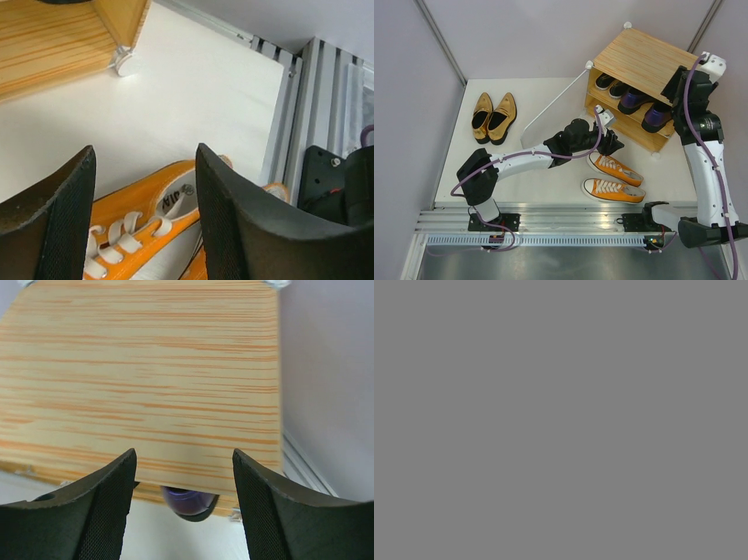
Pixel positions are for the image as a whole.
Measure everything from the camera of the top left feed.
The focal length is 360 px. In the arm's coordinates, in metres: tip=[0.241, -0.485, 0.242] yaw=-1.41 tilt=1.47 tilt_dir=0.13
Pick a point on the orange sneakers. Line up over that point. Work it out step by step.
Orange sneakers: at (133, 230)
Where the gripper would land: (96, 244)
Error right in the picture ≈ 0.028 m
Error up in the picture ≈ 0.010 m
Picture right, in the arm's axes = (cos(yaw), sin(yaw)) = (cos(-1.41), sin(-1.41)) = (0.160, -0.987)
Picture up, in the arm's axes = (-sin(yaw), cos(yaw)) = (0.987, 0.160)
Move = error right × picture right + error up × picture up = 0.028 × (0.160, -0.987) + 0.010 × (0.987, 0.160) = (0.014, -0.026) m
Target = tip + move = (0.241, -0.485) + (0.014, -0.026) = (0.255, -0.511) m
Length of the move = √(0.014² + (-0.026)²) = 0.030 m
Lined up already (within 0.02 m)? 0.030 ≥ 0.02, so no
